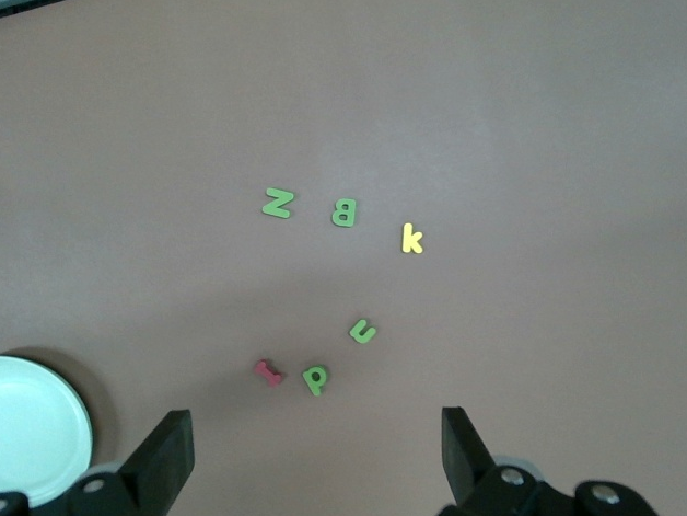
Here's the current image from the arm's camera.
What's the range from the camera to the spot at x=461, y=434?
[a] 600 millimeters [b] 126 millimeters [c] 1312 millimeters [d] 275 millimeters
Answer:
[b] 126 millimeters
What's the range from the camera to the spot at x=318, y=205?
[a] 250 millimeters [b] 128 millimeters [c] 489 millimeters
Answer:
[c] 489 millimeters
What's the range from the camera to the spot at x=449, y=126?
[a] 486 millimeters [b] 700 millimeters [c] 1452 millimeters [d] 1008 millimeters
Answer:
[a] 486 millimeters
What's the range from the camera to the spot at x=196, y=406?
[a] 3032 millimeters [b] 912 millimeters [c] 500 millimeters [d] 1663 millimeters
Answer:
[c] 500 millimeters
What's the range from the camera to the spot at x=505, y=492?
[a] 98 millimeters [b] 401 millimeters [c] 198 millimeters [d] 48 millimeters
Answer:
[a] 98 millimeters
What's the range from the camera to the spot at x=623, y=426?
[a] 510 millimeters [b] 1340 millimeters [c] 314 millimeters [d] 826 millimeters
Answer:
[a] 510 millimeters
depth of the spot at x=524, y=18
[a] 716 millimeters [b] 320 millimeters [c] 479 millimeters [d] 1071 millimeters
Answer:
[c] 479 millimeters
What distance separates the spot at x=524, y=18 from the spot at x=318, y=205?
[a] 1099 millimeters [b] 590 millimeters [c] 317 millimeters
Answer:
[c] 317 millimeters
